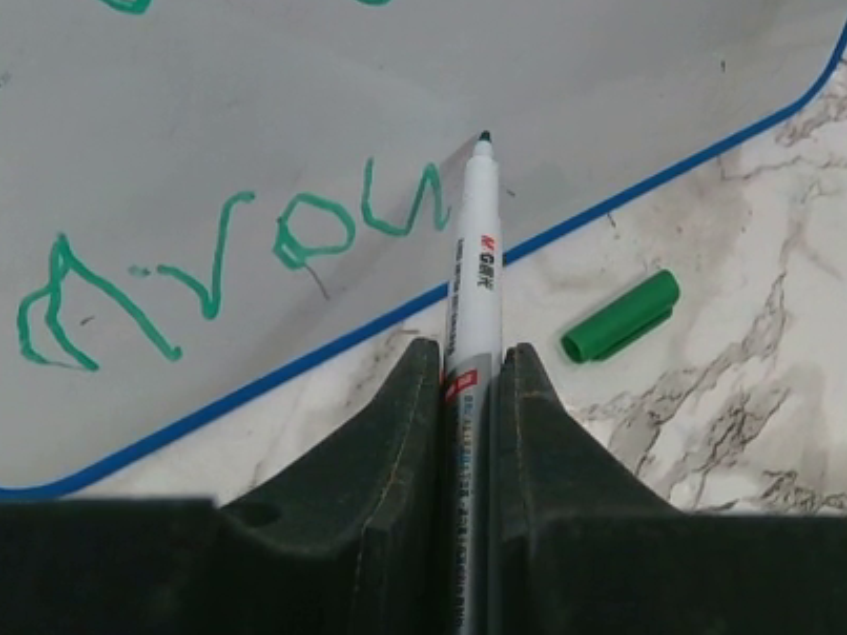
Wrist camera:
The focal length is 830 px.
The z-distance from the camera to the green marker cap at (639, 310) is 257 mm.
